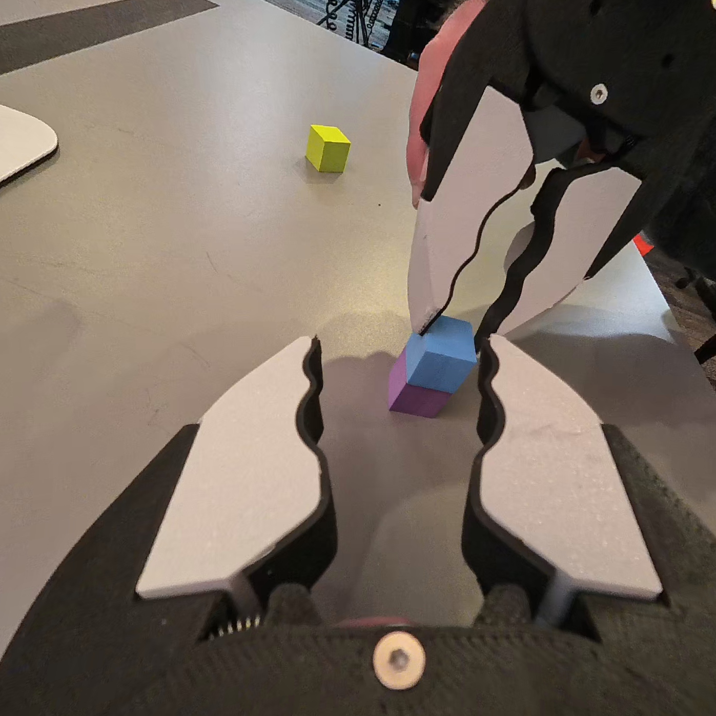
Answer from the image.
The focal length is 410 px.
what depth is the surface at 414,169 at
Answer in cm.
approximately 18.2 centimeters
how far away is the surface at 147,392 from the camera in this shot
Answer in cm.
approximately 18.7 centimeters
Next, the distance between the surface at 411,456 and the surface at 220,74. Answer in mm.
approximately 420 millimeters
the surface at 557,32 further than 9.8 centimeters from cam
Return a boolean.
true
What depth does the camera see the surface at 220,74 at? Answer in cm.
approximately 42.5 centimeters
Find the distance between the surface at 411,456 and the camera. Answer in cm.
approximately 19.8 centimeters
